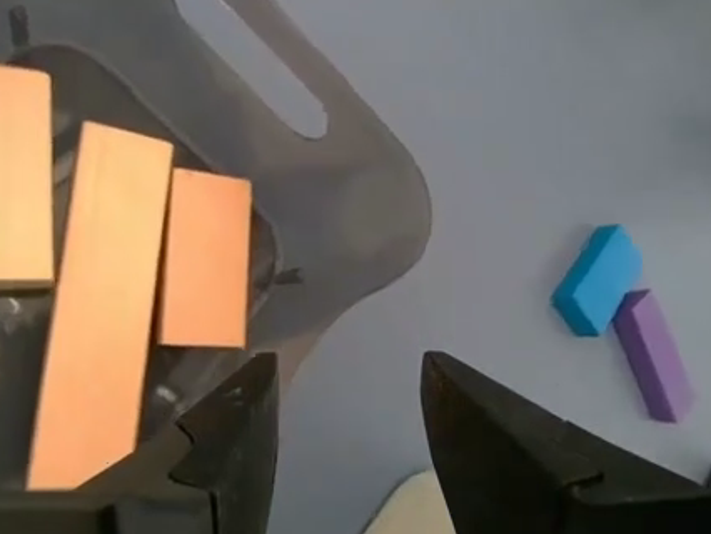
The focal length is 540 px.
the solid blue rectangular block at (601,277) width estimate: 0.031 m
the purple bar block at (641,327) overall length: 0.079 m
the purple bar block at (641,327) measured width: 0.029 m
the purple bar block at (641,327) distance to camera: 0.296 m
